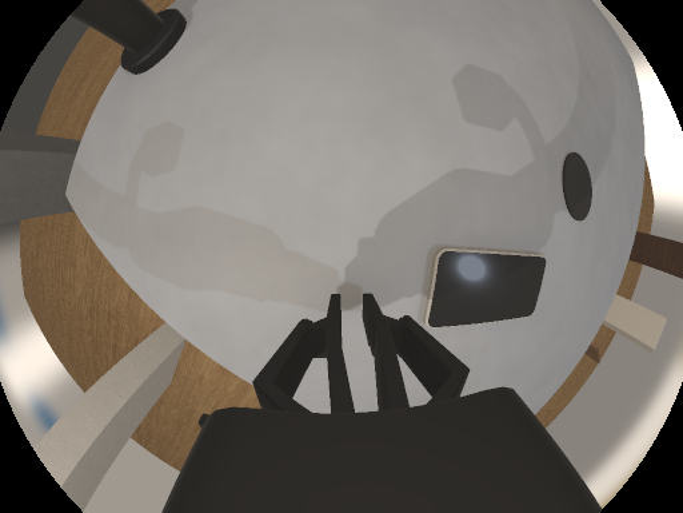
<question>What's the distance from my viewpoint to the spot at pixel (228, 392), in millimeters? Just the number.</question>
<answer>1249</answer>
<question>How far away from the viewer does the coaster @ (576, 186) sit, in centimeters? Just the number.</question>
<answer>16.0</answer>
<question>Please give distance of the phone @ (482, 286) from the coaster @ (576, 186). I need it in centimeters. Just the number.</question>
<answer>20.2</answer>
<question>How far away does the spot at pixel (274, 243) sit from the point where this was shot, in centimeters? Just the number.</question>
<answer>16.8</answer>
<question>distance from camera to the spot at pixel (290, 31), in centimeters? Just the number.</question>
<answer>12.6</answer>
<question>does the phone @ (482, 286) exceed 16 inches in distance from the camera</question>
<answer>no</answer>
